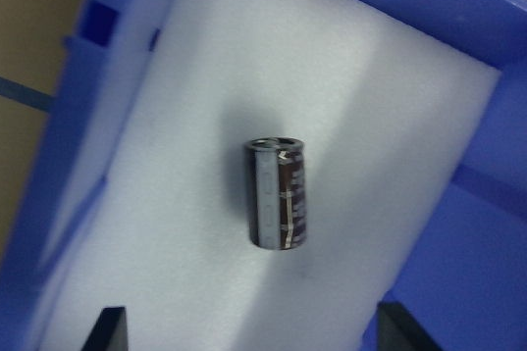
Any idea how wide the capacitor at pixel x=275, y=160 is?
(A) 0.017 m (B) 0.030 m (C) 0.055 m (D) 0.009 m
B
